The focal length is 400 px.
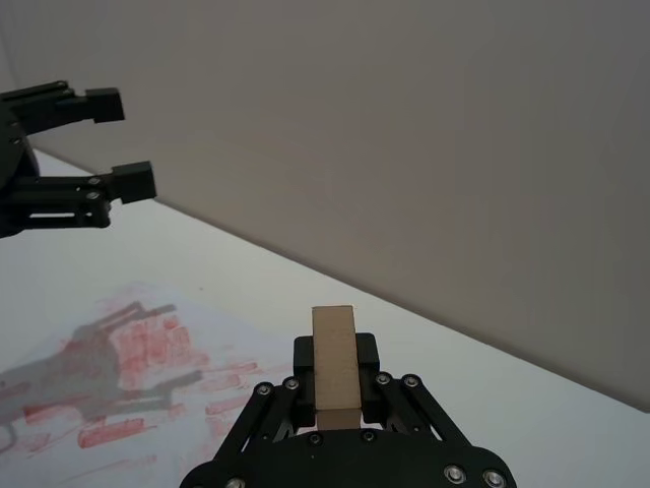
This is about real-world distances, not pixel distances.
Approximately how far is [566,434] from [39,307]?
0.447 m

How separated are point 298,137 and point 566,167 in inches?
8.92

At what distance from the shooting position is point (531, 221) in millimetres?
317

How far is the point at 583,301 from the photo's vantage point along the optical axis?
0.326 meters

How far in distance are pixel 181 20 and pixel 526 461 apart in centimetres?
47.6

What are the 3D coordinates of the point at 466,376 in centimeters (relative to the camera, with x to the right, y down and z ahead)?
(11.8, 11.3, 33.7)

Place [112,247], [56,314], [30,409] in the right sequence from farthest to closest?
[112,247] → [56,314] → [30,409]

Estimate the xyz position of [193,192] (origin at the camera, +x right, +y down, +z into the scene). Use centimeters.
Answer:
(-15.9, -6.1, 47.5)

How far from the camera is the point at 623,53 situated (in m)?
0.246

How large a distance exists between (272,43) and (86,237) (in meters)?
0.279

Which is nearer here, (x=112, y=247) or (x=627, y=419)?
(x=627, y=419)

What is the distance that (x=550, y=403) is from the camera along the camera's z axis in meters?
0.328

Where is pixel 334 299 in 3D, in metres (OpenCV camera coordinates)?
(0.007, 0.054, 0.393)

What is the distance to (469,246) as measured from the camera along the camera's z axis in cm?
34.9

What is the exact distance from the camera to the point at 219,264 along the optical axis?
0.412 metres

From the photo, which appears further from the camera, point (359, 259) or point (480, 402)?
point (359, 259)

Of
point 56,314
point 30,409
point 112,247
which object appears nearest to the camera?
point 30,409

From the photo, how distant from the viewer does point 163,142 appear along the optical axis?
465 millimetres

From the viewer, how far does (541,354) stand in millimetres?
363

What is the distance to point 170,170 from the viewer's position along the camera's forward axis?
1.567ft

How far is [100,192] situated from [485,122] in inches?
10.39

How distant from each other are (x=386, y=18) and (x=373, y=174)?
12.4 cm

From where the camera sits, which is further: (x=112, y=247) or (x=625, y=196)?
(x=112, y=247)
